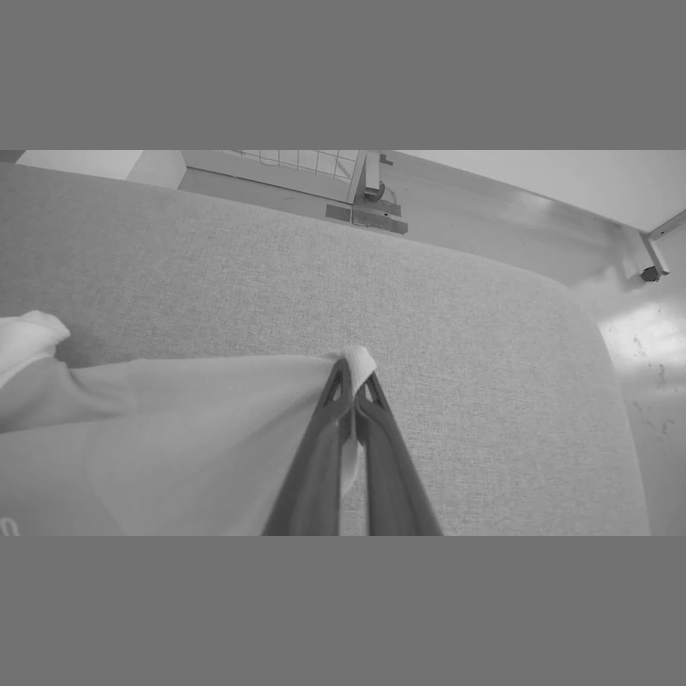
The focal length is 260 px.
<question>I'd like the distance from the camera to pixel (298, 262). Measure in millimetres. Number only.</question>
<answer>254</answer>
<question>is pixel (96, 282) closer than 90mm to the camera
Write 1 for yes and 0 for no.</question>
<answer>0</answer>
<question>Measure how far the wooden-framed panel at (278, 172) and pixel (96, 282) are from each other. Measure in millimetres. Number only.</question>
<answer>678</answer>
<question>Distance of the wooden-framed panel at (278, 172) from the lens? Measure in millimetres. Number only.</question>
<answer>729</answer>
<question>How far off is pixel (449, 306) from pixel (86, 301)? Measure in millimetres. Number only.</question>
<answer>317</answer>
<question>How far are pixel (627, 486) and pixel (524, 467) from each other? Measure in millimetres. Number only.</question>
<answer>136</answer>
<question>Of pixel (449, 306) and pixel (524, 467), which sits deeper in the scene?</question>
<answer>pixel (449, 306)</answer>
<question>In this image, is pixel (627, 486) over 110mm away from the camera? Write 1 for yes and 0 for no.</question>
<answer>1</answer>
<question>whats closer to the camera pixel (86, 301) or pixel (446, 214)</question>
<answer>pixel (86, 301)</answer>
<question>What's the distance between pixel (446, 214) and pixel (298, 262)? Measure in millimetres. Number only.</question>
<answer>831</answer>
